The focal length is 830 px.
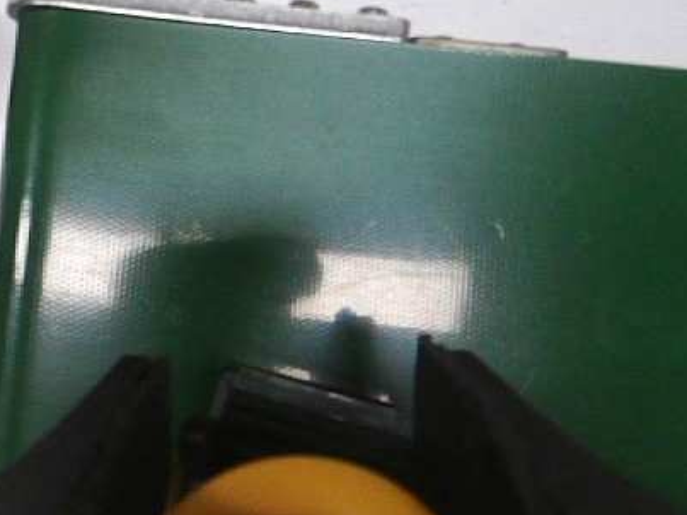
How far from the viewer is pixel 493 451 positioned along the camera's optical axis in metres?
0.098

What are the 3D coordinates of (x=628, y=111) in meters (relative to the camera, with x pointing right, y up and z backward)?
(0.057, 0.029, -0.171)

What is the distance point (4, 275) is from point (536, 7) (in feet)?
0.546

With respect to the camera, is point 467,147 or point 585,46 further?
point 585,46

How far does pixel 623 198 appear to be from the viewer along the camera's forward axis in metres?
0.171

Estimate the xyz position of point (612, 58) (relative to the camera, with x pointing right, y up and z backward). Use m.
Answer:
(0.078, 0.058, -0.246)

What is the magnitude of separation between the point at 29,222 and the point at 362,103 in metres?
0.069

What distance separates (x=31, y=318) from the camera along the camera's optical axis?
0.159 meters

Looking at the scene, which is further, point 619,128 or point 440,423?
point 619,128

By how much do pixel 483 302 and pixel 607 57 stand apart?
114 millimetres

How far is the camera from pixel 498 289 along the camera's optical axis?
0.168m

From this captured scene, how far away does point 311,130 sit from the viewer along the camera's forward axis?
0.164 metres

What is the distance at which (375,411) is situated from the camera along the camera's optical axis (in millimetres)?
148

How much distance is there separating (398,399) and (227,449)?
4.6 cm

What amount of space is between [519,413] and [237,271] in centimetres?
7.3

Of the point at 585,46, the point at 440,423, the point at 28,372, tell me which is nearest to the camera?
the point at 440,423

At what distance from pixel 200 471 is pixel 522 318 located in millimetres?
72

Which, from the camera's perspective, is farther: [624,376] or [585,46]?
[585,46]

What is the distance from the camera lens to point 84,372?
0.522ft

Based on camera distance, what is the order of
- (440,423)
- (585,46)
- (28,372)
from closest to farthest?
(440,423) < (28,372) < (585,46)

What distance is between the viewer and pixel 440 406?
12.0cm

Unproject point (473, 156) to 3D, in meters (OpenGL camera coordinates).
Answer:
(0.026, 0.020, -0.168)

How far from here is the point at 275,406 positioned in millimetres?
133
